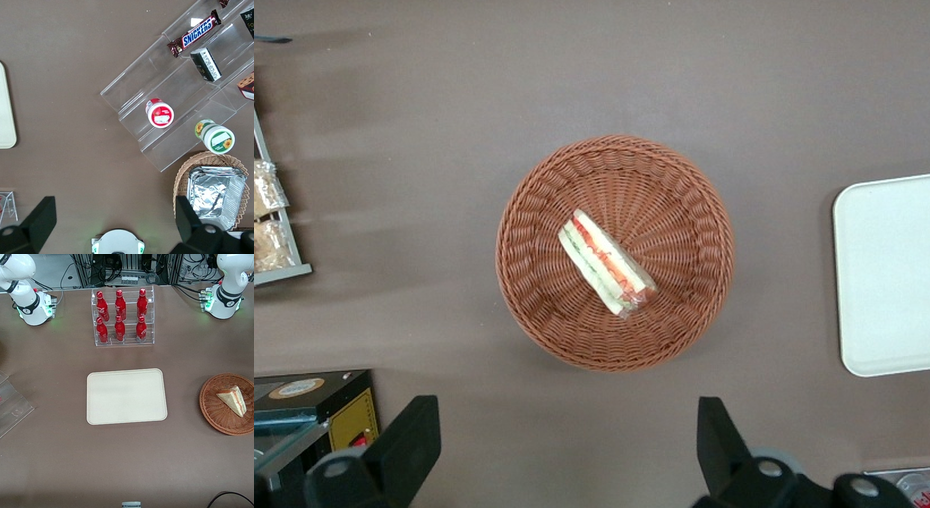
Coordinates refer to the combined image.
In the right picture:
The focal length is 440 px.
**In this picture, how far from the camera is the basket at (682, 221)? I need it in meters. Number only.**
0.569

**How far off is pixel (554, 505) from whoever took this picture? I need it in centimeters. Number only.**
64.5

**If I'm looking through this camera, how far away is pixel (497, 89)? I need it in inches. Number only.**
22.6

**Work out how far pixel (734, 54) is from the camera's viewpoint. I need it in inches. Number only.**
21.8

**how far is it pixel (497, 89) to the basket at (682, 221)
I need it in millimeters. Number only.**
295

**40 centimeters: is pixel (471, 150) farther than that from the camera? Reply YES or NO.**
YES

